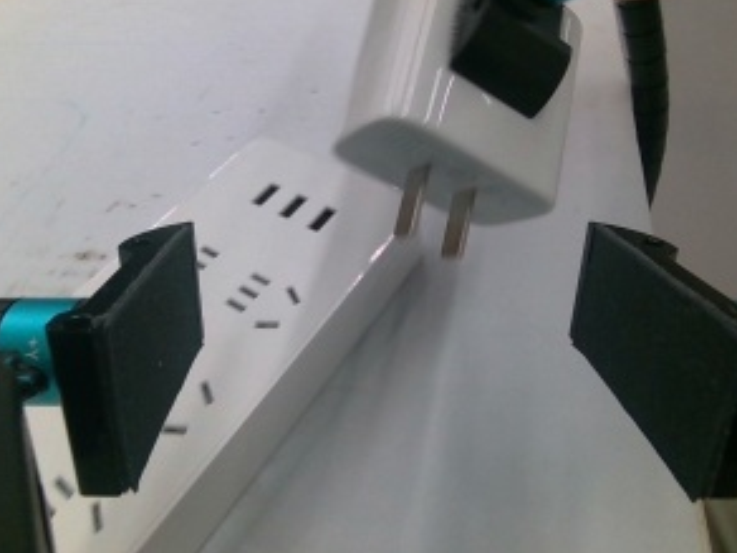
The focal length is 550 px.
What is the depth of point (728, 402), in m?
0.070
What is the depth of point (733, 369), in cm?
6.9
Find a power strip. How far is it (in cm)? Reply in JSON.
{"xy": [306, 263], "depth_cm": 19.4}
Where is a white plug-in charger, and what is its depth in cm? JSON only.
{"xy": [437, 137], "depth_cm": 11.2}
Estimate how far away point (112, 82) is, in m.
0.356
